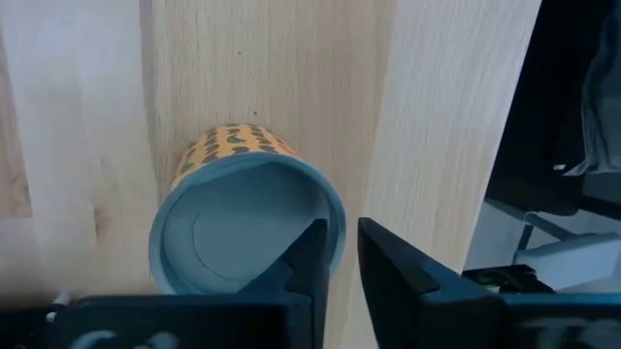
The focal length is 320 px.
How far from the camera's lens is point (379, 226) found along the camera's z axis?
3.86 inches

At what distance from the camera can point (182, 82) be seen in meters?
0.130

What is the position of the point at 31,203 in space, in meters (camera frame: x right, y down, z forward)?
(-0.233, 0.021, 0.257)

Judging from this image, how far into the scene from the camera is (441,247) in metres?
0.205

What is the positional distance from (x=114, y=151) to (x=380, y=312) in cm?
26.6

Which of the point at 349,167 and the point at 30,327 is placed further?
the point at 30,327

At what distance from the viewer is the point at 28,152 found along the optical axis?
0.806 ft

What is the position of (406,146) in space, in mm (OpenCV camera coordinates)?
(50, -17, 172)

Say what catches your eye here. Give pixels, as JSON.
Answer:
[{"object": "orange-labelled can", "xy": [243, 229]}]

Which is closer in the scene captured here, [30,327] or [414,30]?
[414,30]

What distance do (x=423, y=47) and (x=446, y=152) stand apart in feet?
0.199

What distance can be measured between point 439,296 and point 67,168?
30.4 cm

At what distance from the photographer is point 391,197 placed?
0.588ft

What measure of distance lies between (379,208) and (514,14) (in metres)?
0.127

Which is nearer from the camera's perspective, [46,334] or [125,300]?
[125,300]

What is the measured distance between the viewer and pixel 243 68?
0.135 m

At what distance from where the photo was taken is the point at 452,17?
15.7cm

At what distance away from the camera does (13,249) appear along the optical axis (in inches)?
10.39
